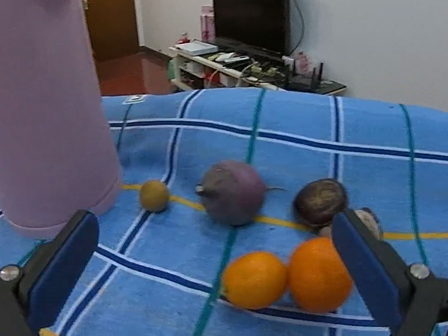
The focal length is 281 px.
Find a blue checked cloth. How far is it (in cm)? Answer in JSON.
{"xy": [360, 149], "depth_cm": 23.6}
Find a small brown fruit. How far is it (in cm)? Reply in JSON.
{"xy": [153, 195], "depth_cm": 22.7}
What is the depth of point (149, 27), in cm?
383.2
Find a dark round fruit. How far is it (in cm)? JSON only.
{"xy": [320, 201], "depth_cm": 20.0}
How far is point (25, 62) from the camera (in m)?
0.152
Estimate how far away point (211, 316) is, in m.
0.144
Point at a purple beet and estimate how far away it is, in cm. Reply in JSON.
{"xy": [234, 192], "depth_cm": 19.7}
